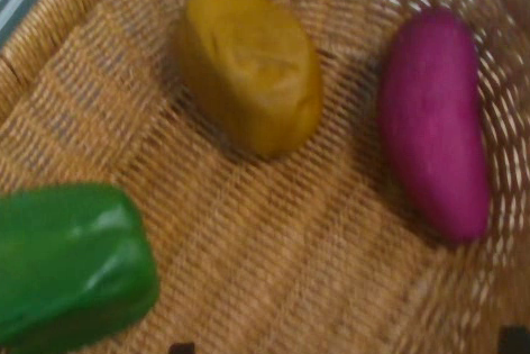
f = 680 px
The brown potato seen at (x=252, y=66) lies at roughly 31.3 cm from the camera.
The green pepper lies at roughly 28.4 cm from the camera.
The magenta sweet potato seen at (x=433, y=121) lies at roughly 30.9 cm from the camera.
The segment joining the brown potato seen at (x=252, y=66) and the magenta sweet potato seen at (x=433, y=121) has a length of 8.6 cm.
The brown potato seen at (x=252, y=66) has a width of 8.6 cm.
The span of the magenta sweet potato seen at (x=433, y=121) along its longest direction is 11.1 cm.
